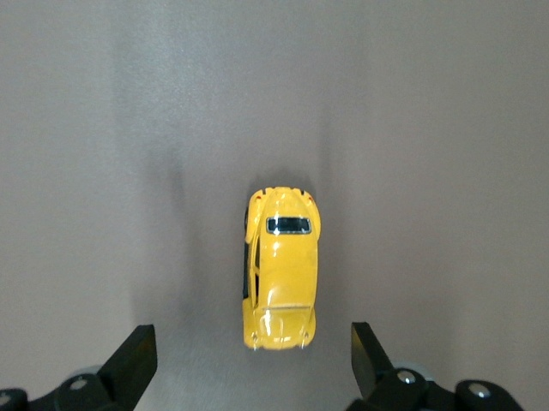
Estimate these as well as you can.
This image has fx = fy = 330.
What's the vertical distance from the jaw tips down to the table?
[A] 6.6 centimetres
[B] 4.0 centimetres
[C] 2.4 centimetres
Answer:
[A]
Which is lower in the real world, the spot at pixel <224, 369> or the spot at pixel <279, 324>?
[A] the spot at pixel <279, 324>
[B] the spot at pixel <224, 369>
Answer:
[B]
